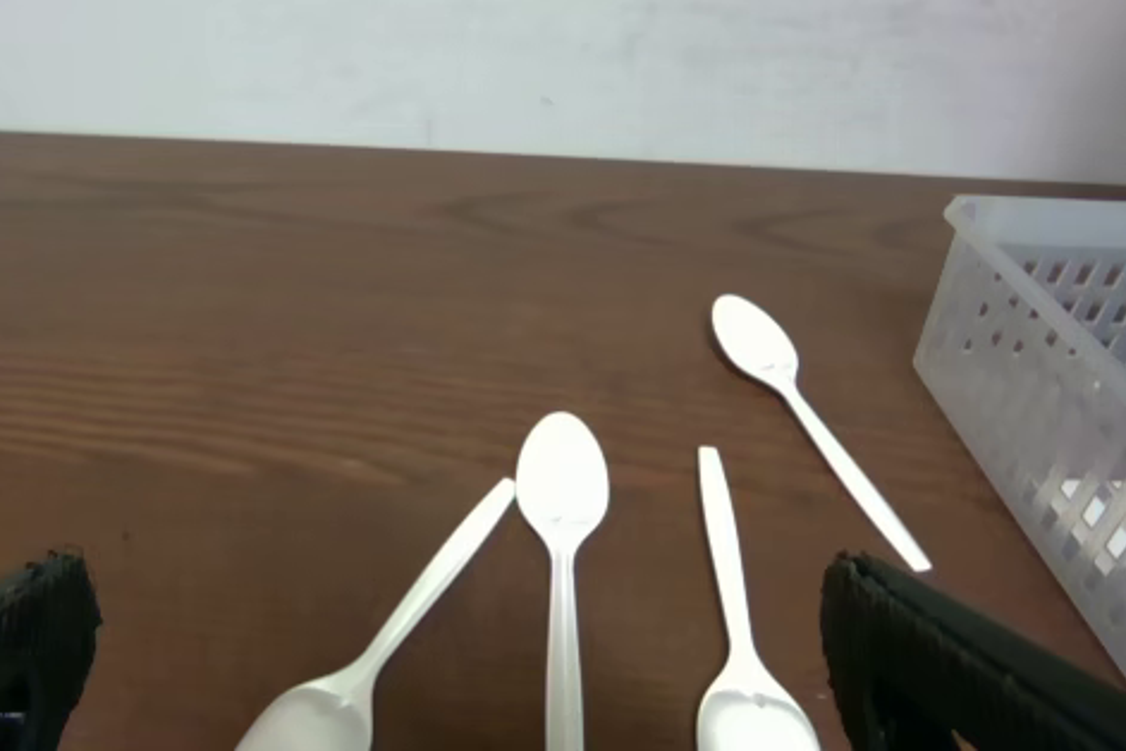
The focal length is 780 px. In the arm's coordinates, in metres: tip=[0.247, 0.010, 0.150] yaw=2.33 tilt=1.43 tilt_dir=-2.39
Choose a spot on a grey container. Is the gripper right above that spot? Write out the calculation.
Grey container: at (1062, 347)
Where the gripper would land: below the picture
Gap right in the picture: about 0.224 m
Gap up in the picture: about 0.165 m
Picture right, in the arm's axes = (cos(yaw), sin(yaw)) = (cos(2.33), sin(2.33)) = (-0.688, 0.725)
Picture up, in the arm's axes = (-sin(yaw), cos(yaw)) = (-0.725, -0.688)
Move = gap right * picture right + gap up * picture up = 0.224 * (-0.688, 0.725) + 0.165 * (-0.725, -0.688) = (-0.274, 0.049) m
Goal = tip + move = (0.247, 0.010) + (-0.274, 0.049) = (-0.027, 0.059) m
Distance to move = sqrt((-0.274)^2 + 0.049^2) = 0.278 m
Lined up (within 0.02 m)? 0.278 >= 0.02, so no
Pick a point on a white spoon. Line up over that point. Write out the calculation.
White spoon: at (756, 343)
Where the gripper would land: below the picture
Gap right in the picture: about 0.161 m
Gap up in the picture: about 0.260 m
Picture right, in the arm's axes = (cos(yaw), sin(yaw)) = (cos(2.33), sin(2.33)) = (-0.688, 0.725)
Picture up, in the arm's axes = (-sin(yaw), cos(yaw)) = (-0.725, -0.688)
Move = gap right * picture right + gap up * picture up = 0.161 * (-0.688, 0.725) + 0.260 * (-0.725, -0.688) = (-0.299, -0.062) m
Goal = tip + move = (0.247, 0.010) + (-0.299, -0.062) = (-0.052, -0.052) m
Distance to move = sqrt((-0.299)^2 + (-0.062)^2) = 0.305 m
Lined up to begin with (within 0.02 m)? 0.305 >= 0.02, so no
